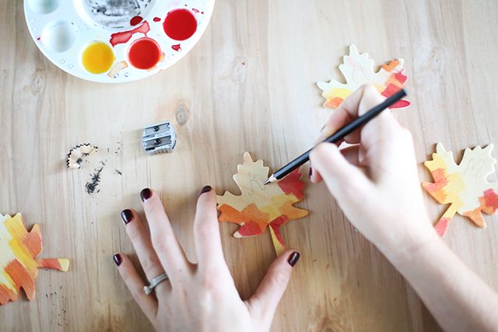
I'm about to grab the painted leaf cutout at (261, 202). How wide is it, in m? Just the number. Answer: 0.084
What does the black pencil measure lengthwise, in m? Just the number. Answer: 0.136
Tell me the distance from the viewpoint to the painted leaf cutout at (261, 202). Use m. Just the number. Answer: 0.593
